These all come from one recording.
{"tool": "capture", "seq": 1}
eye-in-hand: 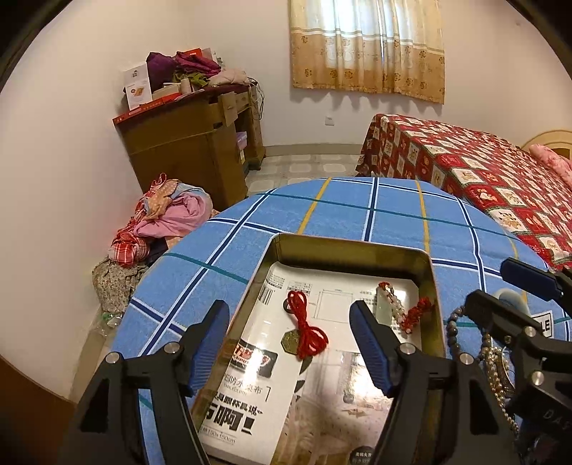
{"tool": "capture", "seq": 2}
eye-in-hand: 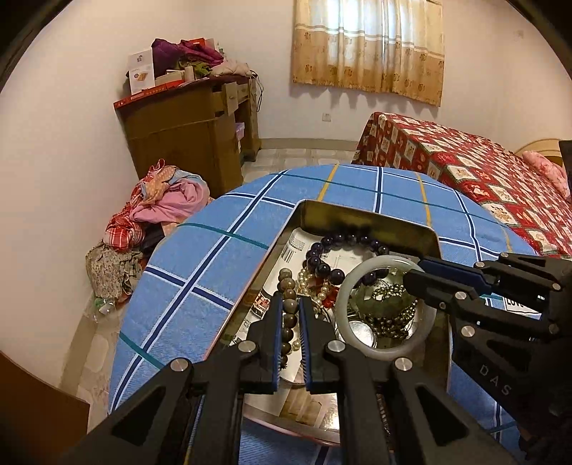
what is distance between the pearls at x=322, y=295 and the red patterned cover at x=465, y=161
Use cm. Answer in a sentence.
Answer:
Taking depth into account, the pearls at x=322, y=295 and the red patterned cover at x=465, y=161 are 71.6cm apart.
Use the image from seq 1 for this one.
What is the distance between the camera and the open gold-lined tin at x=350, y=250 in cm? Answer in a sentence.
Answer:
The open gold-lined tin at x=350, y=250 appears at a camera distance of 19.8cm.
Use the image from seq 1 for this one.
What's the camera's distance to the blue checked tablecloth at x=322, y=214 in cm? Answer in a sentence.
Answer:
The blue checked tablecloth at x=322, y=214 appears at a camera distance of 28.6cm.
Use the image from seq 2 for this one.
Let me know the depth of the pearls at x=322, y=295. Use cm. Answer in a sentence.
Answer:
In camera coordinates, the pearls at x=322, y=295 has a depth of 17.7cm.
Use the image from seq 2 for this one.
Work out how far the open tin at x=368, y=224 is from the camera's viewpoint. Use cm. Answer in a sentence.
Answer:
Measured from the camera, the open tin at x=368, y=224 is 21.7cm away.
